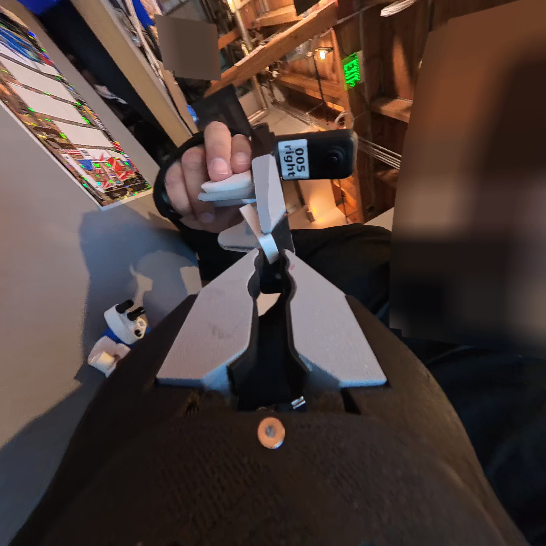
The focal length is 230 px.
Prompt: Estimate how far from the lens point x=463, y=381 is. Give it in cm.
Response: 25.6

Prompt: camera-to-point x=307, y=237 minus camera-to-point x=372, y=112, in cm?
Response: -332.3

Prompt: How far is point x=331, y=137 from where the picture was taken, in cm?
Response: 22.1

